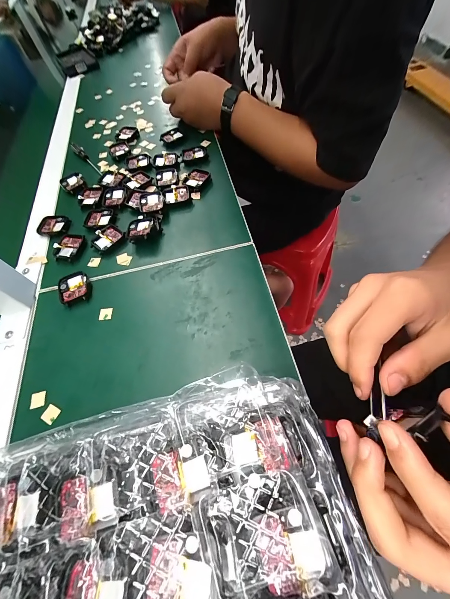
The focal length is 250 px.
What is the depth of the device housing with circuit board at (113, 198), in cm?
41.0
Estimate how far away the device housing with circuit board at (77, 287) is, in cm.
33.1
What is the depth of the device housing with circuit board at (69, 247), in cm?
36.9
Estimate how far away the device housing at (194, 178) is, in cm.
42.3
